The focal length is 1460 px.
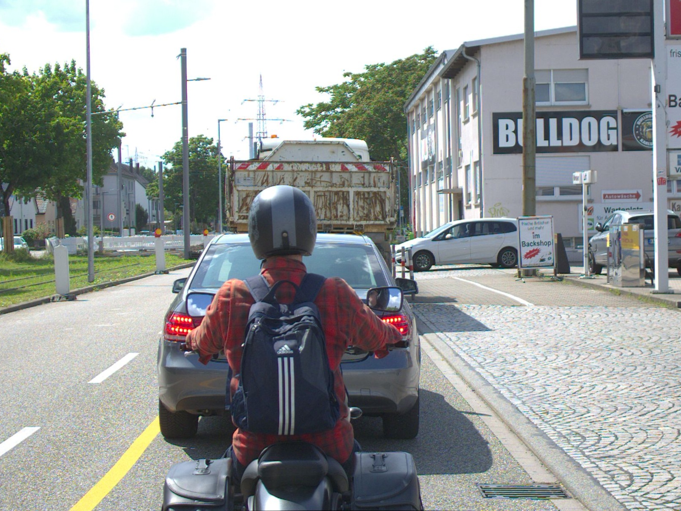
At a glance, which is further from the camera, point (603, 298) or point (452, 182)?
point (452, 182)

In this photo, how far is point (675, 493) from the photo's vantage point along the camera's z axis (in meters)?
8.16

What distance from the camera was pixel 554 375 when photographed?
14436 millimetres

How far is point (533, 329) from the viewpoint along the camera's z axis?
2027 centimetres

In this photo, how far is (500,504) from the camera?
8.23 m

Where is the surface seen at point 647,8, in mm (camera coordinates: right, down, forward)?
(5376, -4293, 25498)

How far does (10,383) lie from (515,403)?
511cm

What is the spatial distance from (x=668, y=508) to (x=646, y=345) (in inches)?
379

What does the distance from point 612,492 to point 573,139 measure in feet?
138

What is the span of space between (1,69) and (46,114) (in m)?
13.5

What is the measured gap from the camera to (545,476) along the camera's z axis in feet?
29.7

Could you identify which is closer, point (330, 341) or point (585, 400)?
point (330, 341)

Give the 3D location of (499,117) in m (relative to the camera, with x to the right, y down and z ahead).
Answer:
(5.38, -4.64, 49.50)

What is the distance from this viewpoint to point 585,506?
26.9 feet

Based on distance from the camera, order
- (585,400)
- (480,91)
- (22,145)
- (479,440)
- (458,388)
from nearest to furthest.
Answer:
1. (479,440)
2. (585,400)
3. (458,388)
4. (480,91)
5. (22,145)

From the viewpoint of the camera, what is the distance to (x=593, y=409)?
38.3 feet

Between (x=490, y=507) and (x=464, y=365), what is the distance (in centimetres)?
789

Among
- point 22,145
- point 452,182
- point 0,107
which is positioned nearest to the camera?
point 0,107

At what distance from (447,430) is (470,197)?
160 feet

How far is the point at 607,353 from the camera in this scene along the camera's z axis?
53.8ft

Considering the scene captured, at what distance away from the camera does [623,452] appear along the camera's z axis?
31.6 ft

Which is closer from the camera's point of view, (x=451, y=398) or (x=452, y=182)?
(x=451, y=398)

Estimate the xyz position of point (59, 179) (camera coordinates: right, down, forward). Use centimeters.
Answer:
(-1416, -384, 7360)
